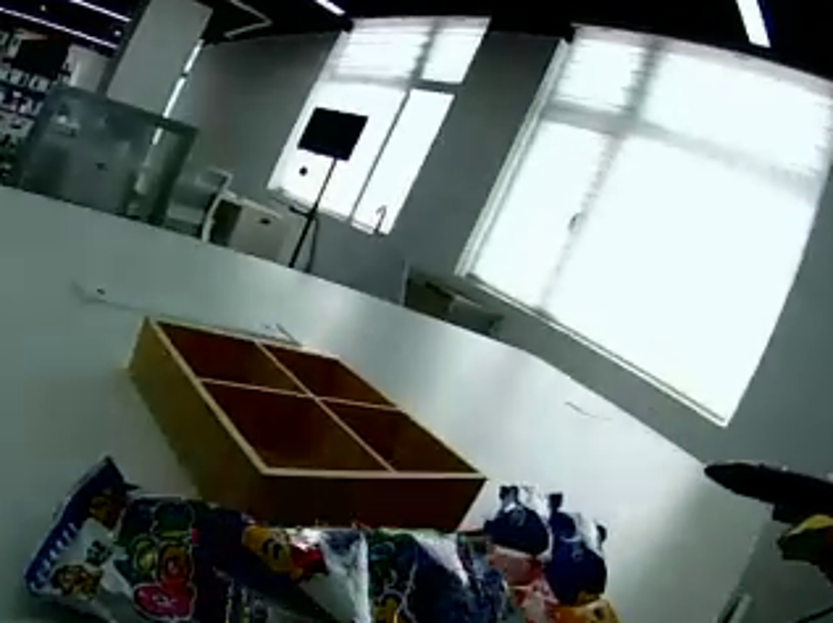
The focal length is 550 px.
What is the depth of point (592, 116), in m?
2.547
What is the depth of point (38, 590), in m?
0.172
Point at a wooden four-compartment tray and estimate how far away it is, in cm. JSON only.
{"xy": [285, 440], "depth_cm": 39.3}
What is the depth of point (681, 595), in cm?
45.8
